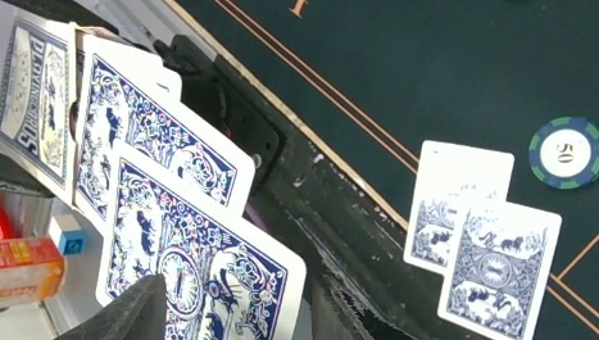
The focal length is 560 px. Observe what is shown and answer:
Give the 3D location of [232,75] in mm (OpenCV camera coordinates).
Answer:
(-65, -91, 543)

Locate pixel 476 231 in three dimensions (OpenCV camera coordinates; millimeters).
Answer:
(114, 41, 372)

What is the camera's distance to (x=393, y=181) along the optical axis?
1.369ft

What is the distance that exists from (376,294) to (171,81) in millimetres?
310

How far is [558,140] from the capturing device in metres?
0.33

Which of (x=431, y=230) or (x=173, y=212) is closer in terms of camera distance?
(x=173, y=212)

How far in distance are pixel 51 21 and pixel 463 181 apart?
273 mm

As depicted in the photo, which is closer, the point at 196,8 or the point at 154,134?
the point at 154,134

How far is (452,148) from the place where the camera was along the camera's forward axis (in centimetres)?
38.4

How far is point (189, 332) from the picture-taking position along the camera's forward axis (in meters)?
0.16

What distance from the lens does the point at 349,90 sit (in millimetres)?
445

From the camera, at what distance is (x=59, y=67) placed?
0.646ft

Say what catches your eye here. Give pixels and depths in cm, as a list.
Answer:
- foremost card (199, 268): 15.2 cm

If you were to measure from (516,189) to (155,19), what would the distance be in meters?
0.45

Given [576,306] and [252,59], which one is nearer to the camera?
[576,306]

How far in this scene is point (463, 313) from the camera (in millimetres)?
378

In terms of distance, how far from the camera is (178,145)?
154mm

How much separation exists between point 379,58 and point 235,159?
1.000 feet
